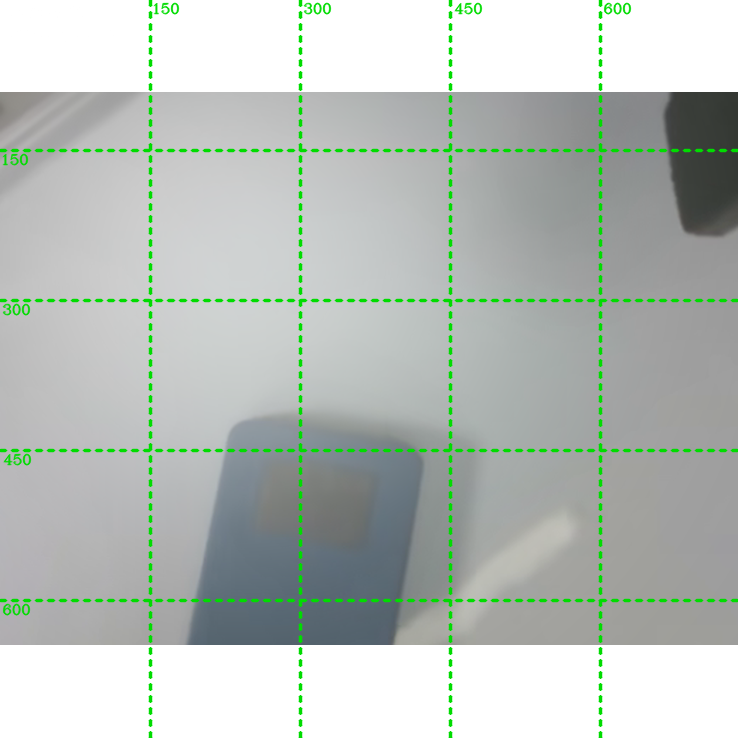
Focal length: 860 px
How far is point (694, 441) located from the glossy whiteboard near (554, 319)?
about 5.1 centimetres
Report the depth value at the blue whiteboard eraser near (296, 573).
about 22.4 centimetres
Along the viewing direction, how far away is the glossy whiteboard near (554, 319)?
about 24.6 centimetres
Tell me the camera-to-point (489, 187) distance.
about 25.2 centimetres
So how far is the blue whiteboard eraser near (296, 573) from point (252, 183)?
about 11.5 centimetres
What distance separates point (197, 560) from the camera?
about 25.3 centimetres
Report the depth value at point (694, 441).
about 23.7 centimetres
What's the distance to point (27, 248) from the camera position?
about 26.2 centimetres
